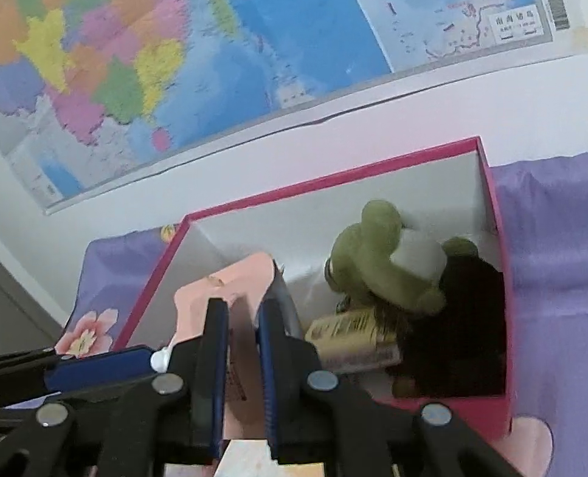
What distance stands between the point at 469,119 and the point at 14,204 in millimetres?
982

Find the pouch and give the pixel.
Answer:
(236,284)

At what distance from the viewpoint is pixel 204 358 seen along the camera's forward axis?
0.10m

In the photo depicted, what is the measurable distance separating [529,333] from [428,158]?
0.14 meters

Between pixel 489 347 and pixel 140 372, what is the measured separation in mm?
184

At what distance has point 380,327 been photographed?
24.2cm

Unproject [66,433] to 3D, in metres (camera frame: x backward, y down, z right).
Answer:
(-0.064, 0.045, -0.049)

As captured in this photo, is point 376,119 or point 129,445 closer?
point 129,445

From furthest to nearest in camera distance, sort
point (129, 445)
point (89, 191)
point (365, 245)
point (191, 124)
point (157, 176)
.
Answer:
1. point (89, 191)
2. point (157, 176)
3. point (191, 124)
4. point (365, 245)
5. point (129, 445)

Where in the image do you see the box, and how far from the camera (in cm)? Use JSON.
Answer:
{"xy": [315, 184], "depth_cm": 29.5}

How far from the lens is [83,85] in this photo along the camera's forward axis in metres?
0.38

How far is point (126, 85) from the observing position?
13.94 inches

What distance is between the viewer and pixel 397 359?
227 mm

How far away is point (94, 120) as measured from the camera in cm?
41.6

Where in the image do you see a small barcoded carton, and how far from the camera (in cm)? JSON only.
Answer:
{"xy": [351, 339], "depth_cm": 24.7}

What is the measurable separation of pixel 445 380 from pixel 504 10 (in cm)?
23.5

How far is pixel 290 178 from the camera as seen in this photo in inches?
14.90

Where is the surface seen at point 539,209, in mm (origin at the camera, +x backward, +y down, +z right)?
(-247, -19, 193)

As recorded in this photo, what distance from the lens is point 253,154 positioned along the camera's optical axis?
0.37 m

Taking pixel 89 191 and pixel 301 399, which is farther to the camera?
pixel 89 191
